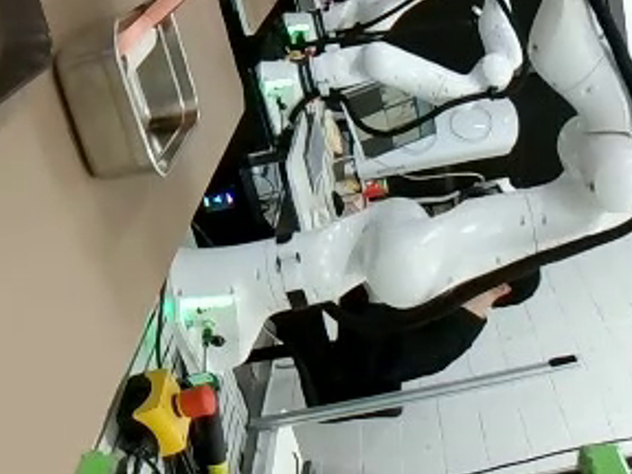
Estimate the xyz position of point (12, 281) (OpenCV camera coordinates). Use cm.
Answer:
(-18.1, 2.6, 45.1)

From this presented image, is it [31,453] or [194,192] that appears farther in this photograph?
[194,192]

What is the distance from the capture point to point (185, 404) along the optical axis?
2.985 feet

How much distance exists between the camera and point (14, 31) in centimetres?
48.1

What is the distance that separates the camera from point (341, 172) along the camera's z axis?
3.227 meters

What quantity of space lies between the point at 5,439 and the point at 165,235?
0.360 m

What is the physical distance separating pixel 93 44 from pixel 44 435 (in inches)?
10.87

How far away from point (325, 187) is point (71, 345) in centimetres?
228.9

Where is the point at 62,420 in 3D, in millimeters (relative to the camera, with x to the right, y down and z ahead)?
(-159, 114, 474)

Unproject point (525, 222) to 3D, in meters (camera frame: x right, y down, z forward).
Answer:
(0.276, -0.019, 1.027)

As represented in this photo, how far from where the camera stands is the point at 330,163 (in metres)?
2.965

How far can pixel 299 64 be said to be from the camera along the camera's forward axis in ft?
7.418

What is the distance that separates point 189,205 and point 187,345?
34.9cm

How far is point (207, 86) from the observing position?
3.349 ft

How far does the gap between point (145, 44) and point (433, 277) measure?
55.6 cm

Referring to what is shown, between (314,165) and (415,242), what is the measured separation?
5.112 feet

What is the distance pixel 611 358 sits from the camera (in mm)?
3848

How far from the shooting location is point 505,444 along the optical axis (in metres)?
3.605

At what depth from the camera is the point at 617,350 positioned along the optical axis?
3.895m
